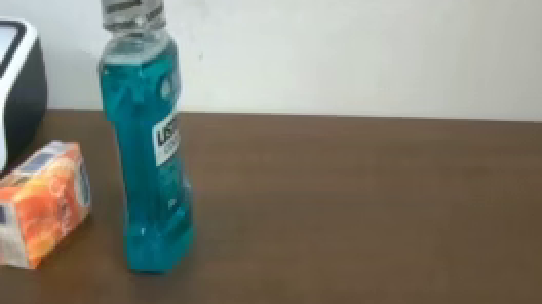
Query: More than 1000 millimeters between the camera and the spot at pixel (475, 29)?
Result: no
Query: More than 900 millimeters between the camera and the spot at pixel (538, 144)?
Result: no
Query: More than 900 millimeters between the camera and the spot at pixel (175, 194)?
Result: no
